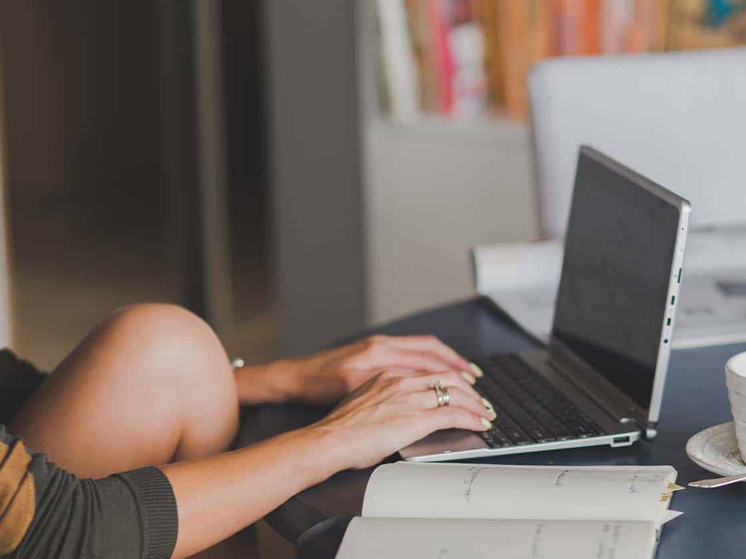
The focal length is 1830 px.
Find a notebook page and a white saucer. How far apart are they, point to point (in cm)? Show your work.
Notebook page: at (520, 492), depth: about 124.6 cm
White saucer: at (732, 465), depth: about 130.6 cm
Offset in the image plane: about 15.1 cm
Depth offset = 130.6 - 124.6 = 6.0 cm
Distance = sqrt(offset in the image plane^2 + depth offset^2) = sqrt(15.1^2 + 6.0^2) = 16.2 cm
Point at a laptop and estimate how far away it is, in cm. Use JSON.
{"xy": [591, 327], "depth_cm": 151.8}
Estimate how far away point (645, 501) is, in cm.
122.8
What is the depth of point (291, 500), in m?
1.309
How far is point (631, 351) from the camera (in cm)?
142.3
